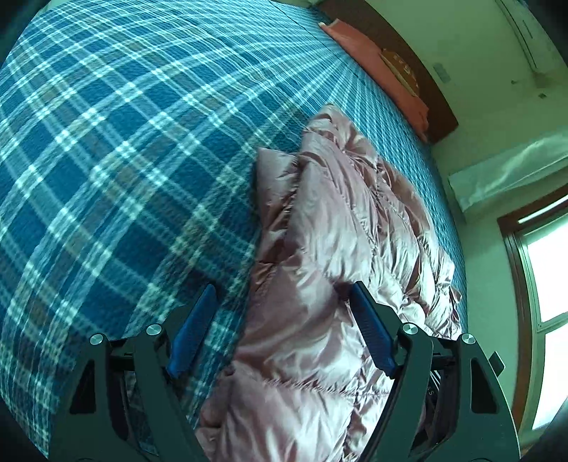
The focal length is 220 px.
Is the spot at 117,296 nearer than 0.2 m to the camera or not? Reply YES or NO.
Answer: YES
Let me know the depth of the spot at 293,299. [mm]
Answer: about 91 mm
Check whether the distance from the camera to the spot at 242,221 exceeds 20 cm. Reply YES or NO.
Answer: NO
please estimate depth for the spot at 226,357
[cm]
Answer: about 10.1 cm
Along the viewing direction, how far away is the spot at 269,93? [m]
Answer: about 0.202 m
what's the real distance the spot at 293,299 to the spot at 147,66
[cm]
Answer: about 20.5 cm
